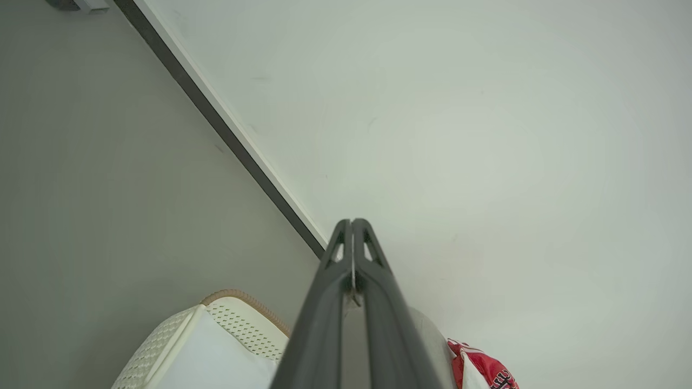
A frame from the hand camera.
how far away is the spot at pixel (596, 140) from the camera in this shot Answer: About 0.572 meters.
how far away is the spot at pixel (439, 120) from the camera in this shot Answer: About 0.599 meters.
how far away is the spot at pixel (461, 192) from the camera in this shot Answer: About 0.694 meters.
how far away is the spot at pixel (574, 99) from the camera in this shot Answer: About 0.533 meters.
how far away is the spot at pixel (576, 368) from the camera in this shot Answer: About 1.094 meters.
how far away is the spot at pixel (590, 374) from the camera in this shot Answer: About 1.103 meters.
